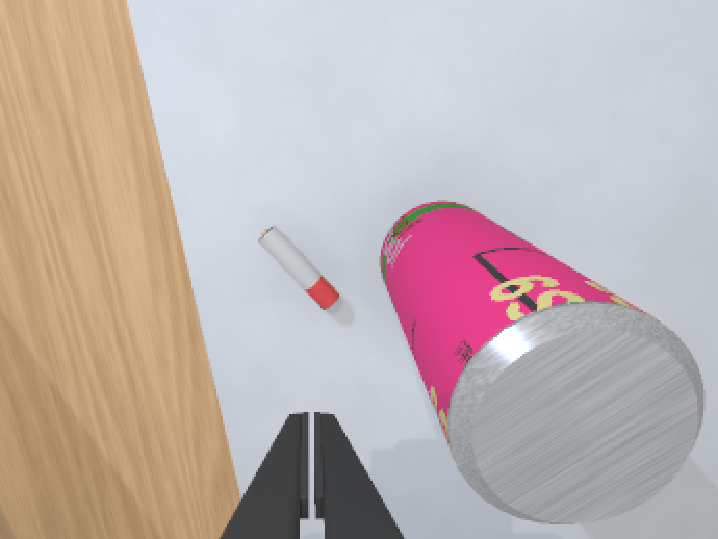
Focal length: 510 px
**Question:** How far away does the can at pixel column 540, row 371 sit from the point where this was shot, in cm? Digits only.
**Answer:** 10.5

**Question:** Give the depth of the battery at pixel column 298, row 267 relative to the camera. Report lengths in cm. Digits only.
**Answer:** 22.3

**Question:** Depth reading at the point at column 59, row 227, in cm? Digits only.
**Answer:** 22.1

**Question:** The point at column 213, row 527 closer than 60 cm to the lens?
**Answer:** yes

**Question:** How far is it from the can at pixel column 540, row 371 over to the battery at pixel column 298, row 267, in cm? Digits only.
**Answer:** 13.5

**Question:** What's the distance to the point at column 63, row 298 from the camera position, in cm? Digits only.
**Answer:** 23.1

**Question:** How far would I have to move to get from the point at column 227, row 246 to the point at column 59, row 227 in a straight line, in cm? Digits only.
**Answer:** 7.9

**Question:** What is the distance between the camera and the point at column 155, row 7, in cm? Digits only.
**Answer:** 19.6

